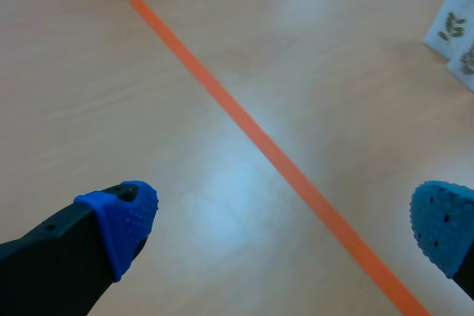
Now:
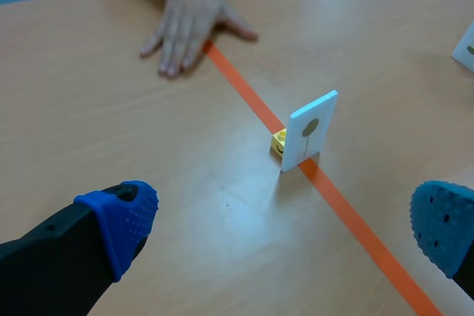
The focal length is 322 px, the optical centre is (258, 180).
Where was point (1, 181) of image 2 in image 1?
out of view
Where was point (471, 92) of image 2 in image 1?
[444, 78]
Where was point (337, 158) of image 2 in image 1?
[311, 152]
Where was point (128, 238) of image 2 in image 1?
on the gripper
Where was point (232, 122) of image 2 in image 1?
[200, 120]
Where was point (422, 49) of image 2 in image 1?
[393, 36]
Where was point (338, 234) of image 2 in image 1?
[315, 231]
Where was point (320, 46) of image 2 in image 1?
[290, 37]
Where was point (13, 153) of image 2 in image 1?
out of view
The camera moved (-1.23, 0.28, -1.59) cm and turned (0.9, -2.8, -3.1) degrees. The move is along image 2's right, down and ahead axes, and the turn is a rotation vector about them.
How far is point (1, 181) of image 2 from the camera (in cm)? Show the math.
In image 1: out of view, so can't triangulate
Depth by eye ≈ 30.4 cm
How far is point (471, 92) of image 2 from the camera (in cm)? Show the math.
In image 1: (444, 78)
Lens distortion: small
With the camera's turn undone = (444, 78) rotated by (-0.9, 2.8, 3.1) degrees = (470, 91)
Disparity in x = 470 − 471 = -1 px, too small to triangulate
Depth by eye ≈ 42.6 cm
